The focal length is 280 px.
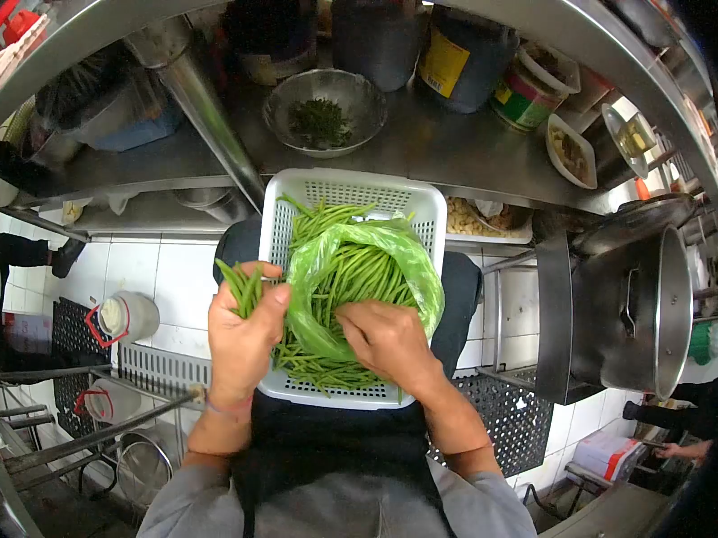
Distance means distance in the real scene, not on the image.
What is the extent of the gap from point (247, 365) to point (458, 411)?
28.9 cm

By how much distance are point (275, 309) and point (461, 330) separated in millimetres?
315

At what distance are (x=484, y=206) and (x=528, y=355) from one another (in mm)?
626

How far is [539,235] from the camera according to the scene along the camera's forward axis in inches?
25.92

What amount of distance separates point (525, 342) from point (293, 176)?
3.125ft

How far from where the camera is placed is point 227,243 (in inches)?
16.41

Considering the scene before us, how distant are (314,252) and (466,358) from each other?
2.474 ft

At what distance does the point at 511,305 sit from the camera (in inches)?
35.25

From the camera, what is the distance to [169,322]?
0.80 meters

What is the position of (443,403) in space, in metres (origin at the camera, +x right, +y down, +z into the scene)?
(0.114, 0.176, 0.322)

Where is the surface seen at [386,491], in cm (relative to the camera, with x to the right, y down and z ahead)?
(3.8, 24.2, 22.8)

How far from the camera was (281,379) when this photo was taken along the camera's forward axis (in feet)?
1.35

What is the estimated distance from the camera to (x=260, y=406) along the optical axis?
374mm

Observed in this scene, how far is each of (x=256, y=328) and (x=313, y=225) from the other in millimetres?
248

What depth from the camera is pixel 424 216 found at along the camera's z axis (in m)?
0.43

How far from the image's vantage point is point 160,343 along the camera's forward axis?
2.503 ft

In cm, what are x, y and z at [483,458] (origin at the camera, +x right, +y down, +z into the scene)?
(19.9, 28.7, 31.6)

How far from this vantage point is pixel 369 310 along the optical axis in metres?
0.30
